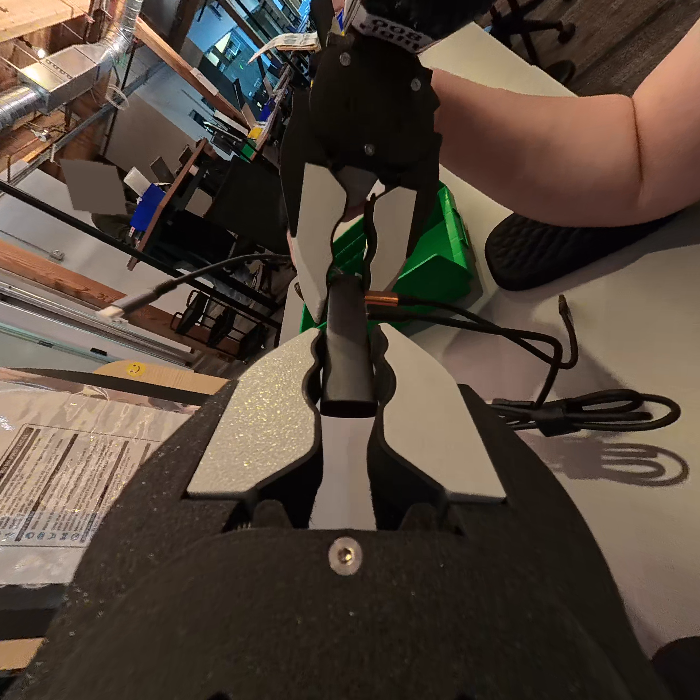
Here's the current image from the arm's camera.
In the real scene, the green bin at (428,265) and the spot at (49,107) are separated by 5352 mm, point to point.
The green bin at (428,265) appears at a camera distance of 371 mm.
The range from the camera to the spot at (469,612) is 43 mm.
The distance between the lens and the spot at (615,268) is 304 mm.
